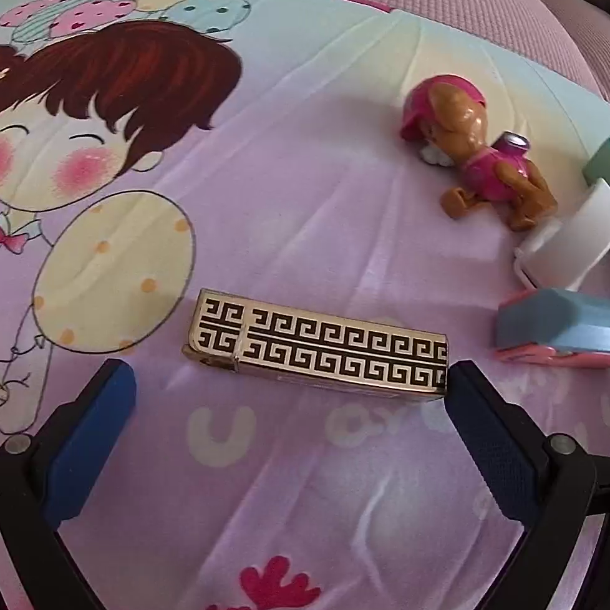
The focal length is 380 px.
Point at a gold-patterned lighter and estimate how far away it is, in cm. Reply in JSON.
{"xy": [320, 343], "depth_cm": 10.9}
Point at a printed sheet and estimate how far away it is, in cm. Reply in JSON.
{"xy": [289, 214], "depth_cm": 14.0}
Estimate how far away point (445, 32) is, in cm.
23.0
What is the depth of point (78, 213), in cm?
13.6
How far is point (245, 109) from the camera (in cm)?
16.3
